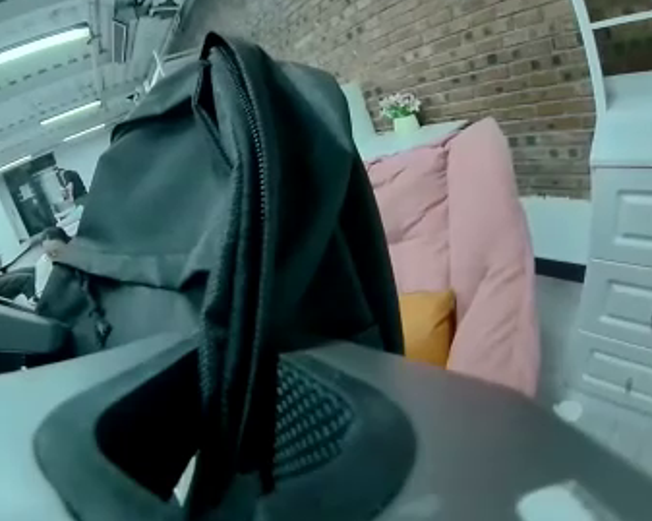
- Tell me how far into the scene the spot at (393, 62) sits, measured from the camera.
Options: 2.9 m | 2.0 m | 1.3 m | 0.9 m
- 1.3 m
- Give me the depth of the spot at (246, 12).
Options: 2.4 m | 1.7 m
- 1.7 m
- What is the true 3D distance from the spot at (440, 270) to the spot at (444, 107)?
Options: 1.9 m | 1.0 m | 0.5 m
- 1.0 m
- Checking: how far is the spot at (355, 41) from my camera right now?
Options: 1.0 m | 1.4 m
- 1.4 m
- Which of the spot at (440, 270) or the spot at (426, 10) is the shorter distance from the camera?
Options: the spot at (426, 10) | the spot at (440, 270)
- the spot at (440, 270)
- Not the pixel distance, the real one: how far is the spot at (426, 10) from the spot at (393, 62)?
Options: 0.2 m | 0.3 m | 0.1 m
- 0.3 m
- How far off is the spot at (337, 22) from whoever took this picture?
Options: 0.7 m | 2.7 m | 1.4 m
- 1.4 m
